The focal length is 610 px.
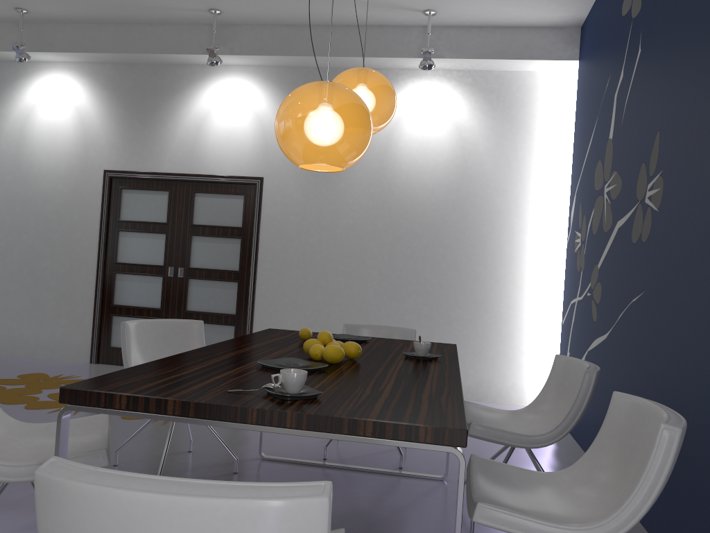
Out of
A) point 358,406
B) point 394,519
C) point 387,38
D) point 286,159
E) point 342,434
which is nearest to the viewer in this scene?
point 342,434

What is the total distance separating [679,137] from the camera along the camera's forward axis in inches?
114

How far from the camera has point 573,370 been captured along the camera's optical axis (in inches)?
120

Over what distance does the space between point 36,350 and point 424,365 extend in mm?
5489

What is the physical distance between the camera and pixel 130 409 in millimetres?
1683

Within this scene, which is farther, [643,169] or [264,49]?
[264,49]

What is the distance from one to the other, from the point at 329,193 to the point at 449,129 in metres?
1.34

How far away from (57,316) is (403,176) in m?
3.97

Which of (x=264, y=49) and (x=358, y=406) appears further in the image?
(x=264, y=49)

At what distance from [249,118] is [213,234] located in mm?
1246

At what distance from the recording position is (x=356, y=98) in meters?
2.14

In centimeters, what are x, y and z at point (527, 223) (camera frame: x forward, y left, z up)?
(588, -165, 41)

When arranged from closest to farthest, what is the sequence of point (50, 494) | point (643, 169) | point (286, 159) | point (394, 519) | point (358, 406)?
point (50, 494) → point (358, 406) → point (394, 519) → point (643, 169) → point (286, 159)

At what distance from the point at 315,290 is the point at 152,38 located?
301 centimetres

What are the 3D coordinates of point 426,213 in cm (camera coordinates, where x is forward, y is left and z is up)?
(603, -70, 52)

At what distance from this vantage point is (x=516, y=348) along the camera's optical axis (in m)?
5.88

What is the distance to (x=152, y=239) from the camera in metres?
6.49

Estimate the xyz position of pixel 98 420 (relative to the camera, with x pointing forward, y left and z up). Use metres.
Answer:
(2.42, 1.01, -0.61)

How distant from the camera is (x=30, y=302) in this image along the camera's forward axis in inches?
262

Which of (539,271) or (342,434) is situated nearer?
(342,434)

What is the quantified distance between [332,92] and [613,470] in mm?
1572

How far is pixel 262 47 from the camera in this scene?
6.00m

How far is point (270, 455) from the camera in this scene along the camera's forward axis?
378 cm
